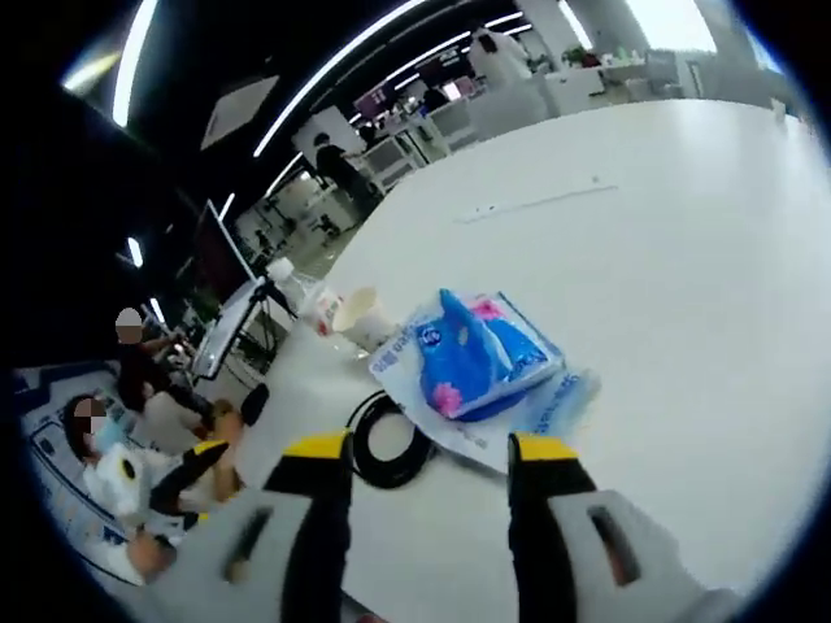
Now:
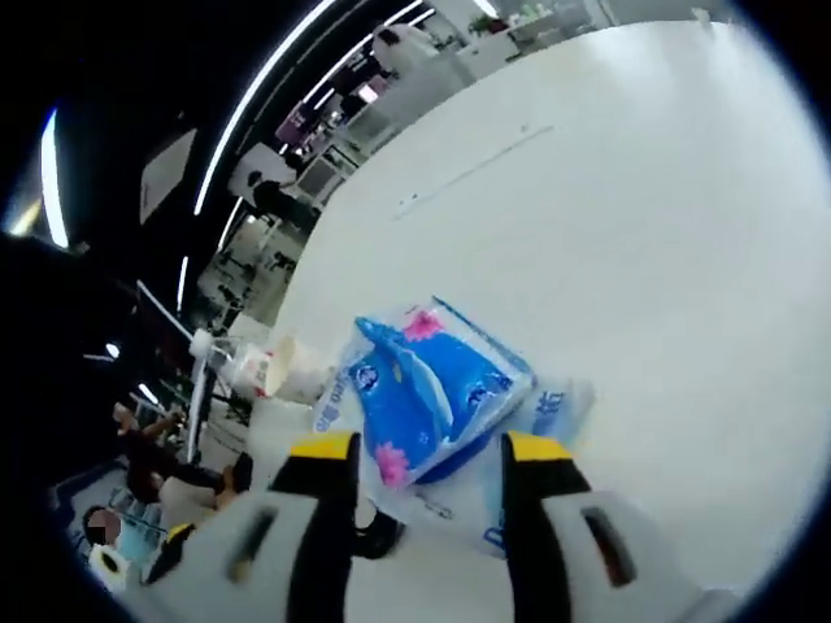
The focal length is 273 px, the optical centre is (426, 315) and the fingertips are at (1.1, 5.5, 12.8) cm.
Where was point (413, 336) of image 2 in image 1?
[478, 315]
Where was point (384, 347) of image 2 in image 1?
[458, 314]
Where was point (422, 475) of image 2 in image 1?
[471, 410]
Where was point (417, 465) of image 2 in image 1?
[469, 401]
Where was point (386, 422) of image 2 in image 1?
[445, 370]
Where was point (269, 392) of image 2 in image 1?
[336, 329]
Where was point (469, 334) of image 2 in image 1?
[522, 324]
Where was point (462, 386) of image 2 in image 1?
[515, 354]
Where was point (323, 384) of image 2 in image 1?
[389, 335]
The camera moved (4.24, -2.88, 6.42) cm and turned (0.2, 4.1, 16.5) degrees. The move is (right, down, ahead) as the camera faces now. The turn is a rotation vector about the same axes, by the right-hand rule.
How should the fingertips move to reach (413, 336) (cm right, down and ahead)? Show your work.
Same point in image 1: (478, 315)
Lens distortion: small
Without the rotation = (478, 315) rotated by (-0.2, -4.1, -16.5) degrees = (456, 304)
Disparity in x = 456 - 413 = 43 px
Pixels from centre = 456 - 426 = 30 px
Depth = (focal length * move right - pixels from centre * move ahead) / disparity = (273 * 4.24 - 30 * 6.42) / 43 = (1157.52 - 192.6) / 43 = 964.92 / 43 = 22.4 cm
Right of the camera = (x - centre x) * depth / focal length = (413 - 426) * 22.4 / 273 = -1.1 cm
Down from the camera = (y - centre y) * depth / focal length = (336 - 315) * 22.4 / 273 = 1.7 cm
From the fingertips = (right, down, depth) - fingertips = (-1.1, 1.7, 22.4) - (1.1, 5.5, 12.8) = (-2.2, -3.8, 9.6) cm
Would closing now pinch that exact spot? no
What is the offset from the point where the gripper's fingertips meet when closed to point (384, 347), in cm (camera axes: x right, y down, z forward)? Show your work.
Same point in image 1: (458, 314)
Lens distortion: small
Without the rotation = (458, 314) rotated by (-0.2, -4.1, -16.5) degrees = (437, 309)
Disparity in x = 437 - 384 = 53 px
Pixels from centre = 437 - 426 = 11 px
Depth = (focal length * move right - pixels from centre * move ahead) / disparity = (273 * 4.24 - 11 * 6.42) / 53 = (1157.52 - 70.62) / 53 = 1086.9 / 53 = 20.5 cm
Right of the camera = (x - centre x) * depth / focal length = (384 - 426) * 20.5 / 273 = -3.2 cm
Down from the camera = (y - centre y) * depth / focal length = (347 - 315) * 20.5 / 273 = 2.4 cm
From the fingertips = (right, down, depth) - fingertips = (-3.2, 2.4, 20.5) - (1.1, 5.5, 12.8) = (-4.3, -3.1, 7.7) cm
Would closing now pinch that exact spot? no
